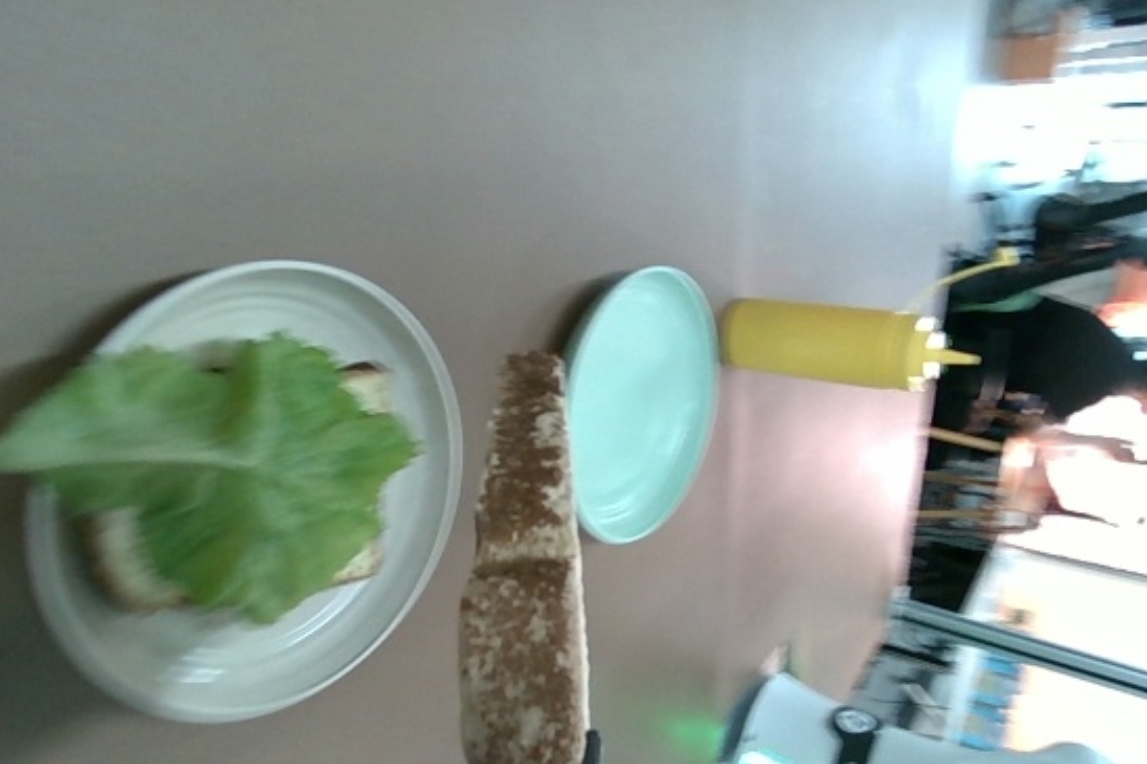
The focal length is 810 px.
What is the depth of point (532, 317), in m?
0.51
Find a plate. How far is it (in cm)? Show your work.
Location: (641, 352)
Edges: (643, 271), (643, 536)
Apparent size = 536 - 271 = 265 px
Real size ≈ 20.2 cm
Depth = focal length × real size / apparent size = 810 × 20.2 / 265 = 61.7 cm
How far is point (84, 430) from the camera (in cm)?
26.9
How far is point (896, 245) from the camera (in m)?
1.15
